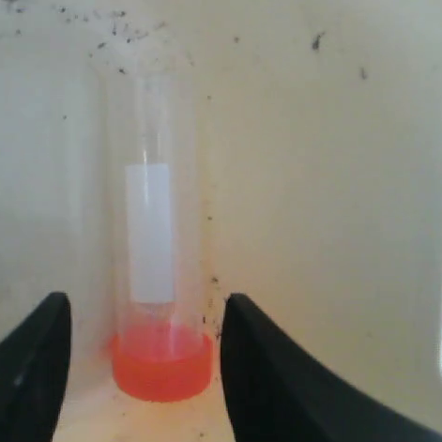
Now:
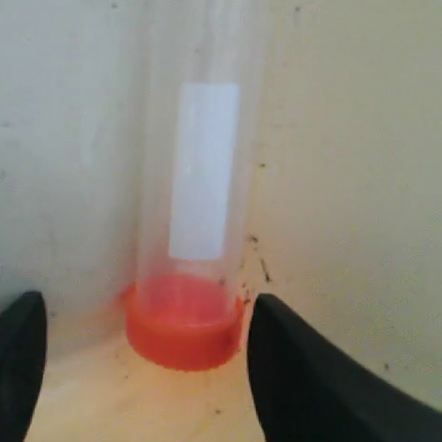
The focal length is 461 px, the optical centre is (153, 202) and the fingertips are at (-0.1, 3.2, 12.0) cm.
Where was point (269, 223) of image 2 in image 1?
[224, 263]
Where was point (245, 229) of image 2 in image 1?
[204, 272]
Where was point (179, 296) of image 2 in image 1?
[158, 334]
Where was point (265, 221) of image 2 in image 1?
[220, 262]
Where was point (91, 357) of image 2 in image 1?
[90, 396]
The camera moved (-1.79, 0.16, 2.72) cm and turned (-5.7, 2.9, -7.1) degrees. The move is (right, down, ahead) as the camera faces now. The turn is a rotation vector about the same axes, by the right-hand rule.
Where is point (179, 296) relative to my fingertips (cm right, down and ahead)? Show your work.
In image 1: (158, 334)
Lens distortion: small
Without the rotation = (158, 334) rotated by (5.7, -2.9, 7.1) degrees = (122, 284)
Shift in x = 122 - 179 = -57 px
Pixels from centre = 122 - 153 = -31 px
Depth = (focal length * move right - pixels from centre * move ahead) / shift = (461 * (-1.79) - (-31) * 2.72) / (-57) = (-825.19 - (-84.32)) / (-57) = -740.87 / (-57) = 13.0 cm
Right of the camera = (x - centre x) * depth / focal length = (179 - 153) * 13.0 / 461 = 0.7 cm
Down from the camera = (y - centre y) * depth / focal length = (296 - 202) * 13.0 / 461 = 2.7 cm
From the fingertips = (right, down, depth) - fingertips = (0.7, 2.7, 13.0) - (-0.1, 3.2, 12.0) = (0.8, -0.5, 1.0) cm
Would the fingertips close on that exact spot? maybe
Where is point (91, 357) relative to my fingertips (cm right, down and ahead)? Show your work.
In image 1: (90, 396)
Lens distortion: small
Without the rotation = (90, 396) rotated by (5.7, -2.9, 7.1) degrees = (49, 335)
Shift in x = 49 - 91 = -42 px
Pixels from centre = 49 - 153 = -104 px
Depth = (focal length * move right - pixels from centre * move ahead) / shift = (461 * (-1.79) - (-104) * 2.72) / (-42) = (-825.19 - (-282.88)) / (-42) = -542.31 / (-42) = 12.9 cm
Right of the camera = (x - centre x) * depth / focal length = (91 - 153) * 12.9 / 461 = -1.7 cm
Down from the camera = (y - centre y) * depth / focal length = (357 - 202) * 12.9 / 461 = 4.3 cm
From the fingertips = (right, down, depth) - fingertips = (-1.7, 4.3, 12.9) - (-0.1, 3.2, 12.0) = (-1.6, 1.1, 0.9) cm
Would the fingertips close on that exact spot? maybe
